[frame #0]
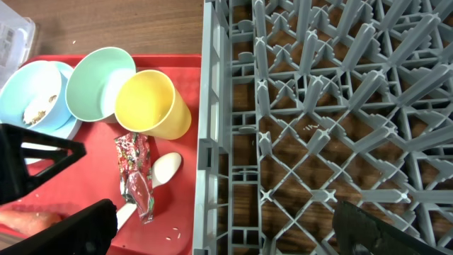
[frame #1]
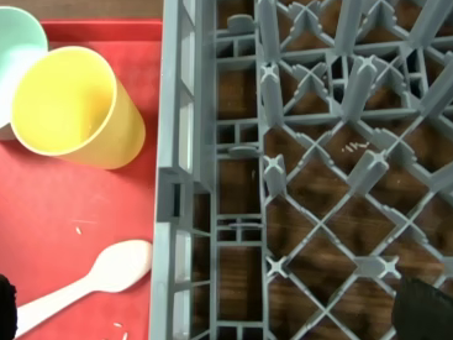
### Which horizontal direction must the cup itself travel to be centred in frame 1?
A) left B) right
B)

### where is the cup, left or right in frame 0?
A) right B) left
B)

